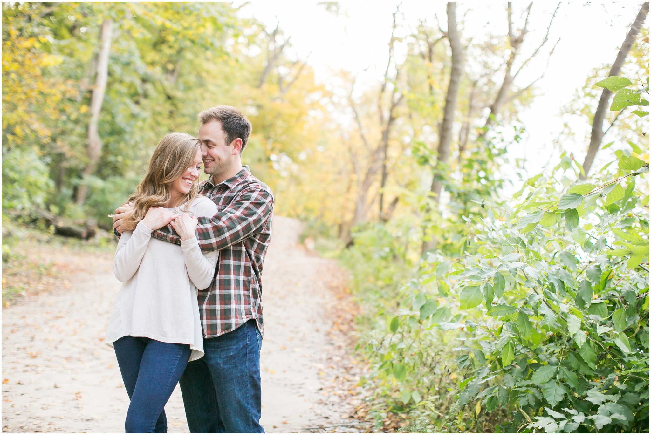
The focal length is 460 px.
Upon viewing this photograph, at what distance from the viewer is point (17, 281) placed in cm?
805

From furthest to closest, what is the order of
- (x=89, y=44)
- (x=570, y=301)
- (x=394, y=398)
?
(x=89, y=44), (x=394, y=398), (x=570, y=301)

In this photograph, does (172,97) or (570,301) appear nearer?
(570,301)

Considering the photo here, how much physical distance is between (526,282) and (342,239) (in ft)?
92.1

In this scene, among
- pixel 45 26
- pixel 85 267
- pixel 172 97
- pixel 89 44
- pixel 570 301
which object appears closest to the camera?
pixel 570 301

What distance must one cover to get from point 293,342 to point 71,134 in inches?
413

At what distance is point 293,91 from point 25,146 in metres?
11.9

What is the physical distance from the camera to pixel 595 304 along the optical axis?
224 cm

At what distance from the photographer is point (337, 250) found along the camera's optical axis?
79.3 ft

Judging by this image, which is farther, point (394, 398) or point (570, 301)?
point (394, 398)

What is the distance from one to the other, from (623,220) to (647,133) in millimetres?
1560

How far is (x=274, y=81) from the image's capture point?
2208cm

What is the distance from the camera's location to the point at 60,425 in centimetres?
347

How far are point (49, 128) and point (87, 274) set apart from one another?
431cm

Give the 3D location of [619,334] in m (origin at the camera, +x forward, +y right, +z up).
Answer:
(2.21, 1.42, -0.57)

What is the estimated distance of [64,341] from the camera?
579 cm

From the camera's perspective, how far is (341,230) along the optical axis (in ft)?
107

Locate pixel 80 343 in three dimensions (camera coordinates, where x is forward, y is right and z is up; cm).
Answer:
(575, -308, -159)

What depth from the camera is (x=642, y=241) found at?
1.93m

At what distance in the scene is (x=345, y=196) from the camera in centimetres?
2861

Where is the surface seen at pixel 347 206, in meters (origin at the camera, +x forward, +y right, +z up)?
(29.62, 1.45, 0.74)

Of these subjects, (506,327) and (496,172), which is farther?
(496,172)

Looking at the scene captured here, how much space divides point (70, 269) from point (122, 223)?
30.3 feet
